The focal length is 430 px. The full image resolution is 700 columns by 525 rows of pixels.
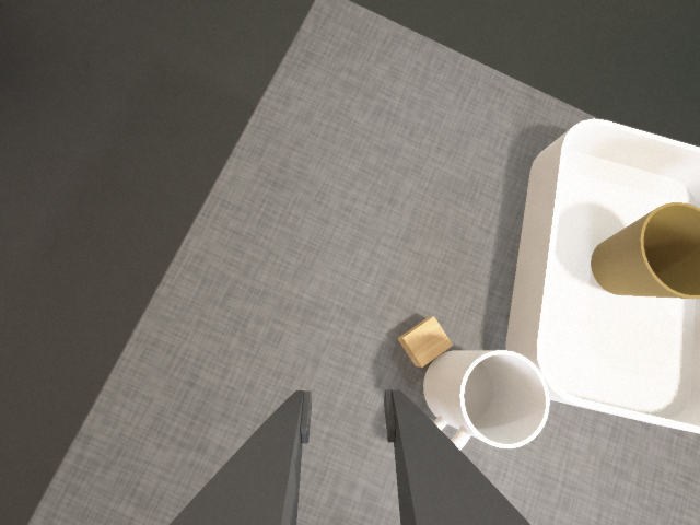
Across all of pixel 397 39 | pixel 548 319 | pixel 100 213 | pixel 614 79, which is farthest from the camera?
pixel 614 79

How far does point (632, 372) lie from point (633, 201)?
0.19m

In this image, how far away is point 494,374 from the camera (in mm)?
418

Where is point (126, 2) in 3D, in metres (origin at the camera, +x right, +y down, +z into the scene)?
(-0.695, -0.808, 1.336)

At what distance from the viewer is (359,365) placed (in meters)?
0.42

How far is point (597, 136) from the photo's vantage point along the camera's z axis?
459mm

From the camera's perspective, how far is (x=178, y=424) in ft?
1.27

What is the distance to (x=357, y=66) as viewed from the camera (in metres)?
0.48

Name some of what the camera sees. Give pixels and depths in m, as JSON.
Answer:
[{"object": "cup", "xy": [663, 253], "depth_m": 0.450}, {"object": "bin", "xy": [582, 314], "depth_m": 0.456}, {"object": "mug", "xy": [489, 396], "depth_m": 0.425}, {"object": "block", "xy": [424, 341], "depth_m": 0.409}]

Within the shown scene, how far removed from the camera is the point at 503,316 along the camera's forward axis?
1.469 ft

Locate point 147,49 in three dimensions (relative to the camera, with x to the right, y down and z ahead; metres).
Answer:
(-0.620, -0.650, 1.314)

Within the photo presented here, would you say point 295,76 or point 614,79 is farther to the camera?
point 614,79

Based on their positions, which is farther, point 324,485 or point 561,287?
point 561,287

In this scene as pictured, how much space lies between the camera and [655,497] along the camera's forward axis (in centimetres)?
43.0

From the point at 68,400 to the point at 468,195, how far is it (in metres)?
1.14

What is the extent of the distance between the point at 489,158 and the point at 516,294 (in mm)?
156

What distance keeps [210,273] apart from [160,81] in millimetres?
1131

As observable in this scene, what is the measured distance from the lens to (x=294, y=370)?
0.41m
